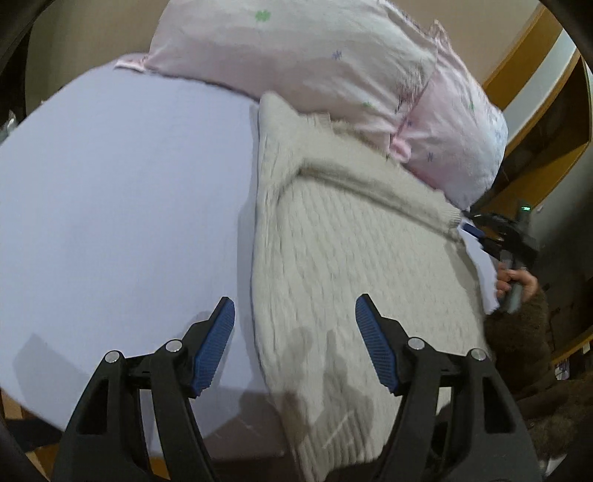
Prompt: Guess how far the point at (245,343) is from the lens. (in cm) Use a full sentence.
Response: The estimated depth of the point at (245,343) from the camera is 13.3 centimetres.

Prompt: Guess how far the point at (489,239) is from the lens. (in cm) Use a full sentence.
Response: The estimated depth of the point at (489,239) from the camera is 31.3 centimetres.

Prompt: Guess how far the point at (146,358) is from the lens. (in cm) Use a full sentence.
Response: The estimated depth of the point at (146,358) from the camera is 6.7 centimetres.

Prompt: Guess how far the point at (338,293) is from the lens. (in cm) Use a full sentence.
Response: The estimated depth of the point at (338,293) from the camera is 18.8 centimetres.

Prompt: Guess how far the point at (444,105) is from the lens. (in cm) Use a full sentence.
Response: The estimated depth of the point at (444,105) from the camera is 38.8 centimetres.

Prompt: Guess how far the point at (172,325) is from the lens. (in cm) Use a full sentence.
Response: The estimated depth of the point at (172,325) from the camera is 11.2 centimetres.

